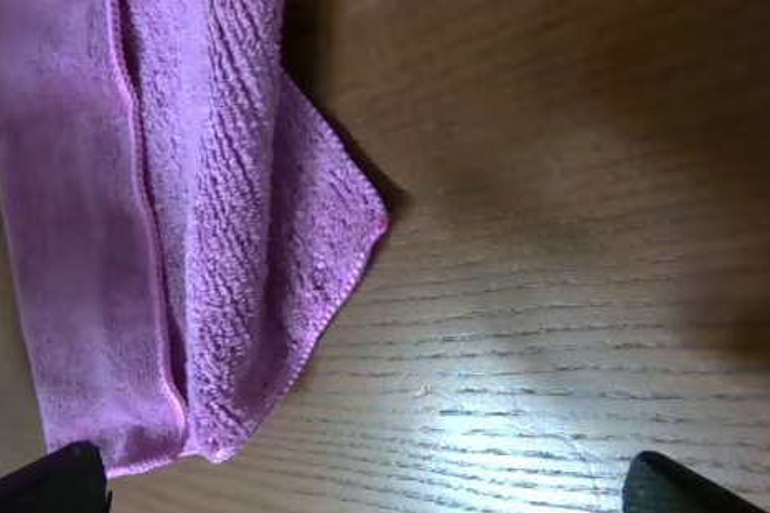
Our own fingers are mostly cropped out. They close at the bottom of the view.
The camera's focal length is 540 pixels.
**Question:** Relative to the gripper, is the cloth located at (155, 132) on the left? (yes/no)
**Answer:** Yes.

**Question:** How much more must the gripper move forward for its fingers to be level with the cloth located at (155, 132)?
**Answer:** Estimated 125mm.

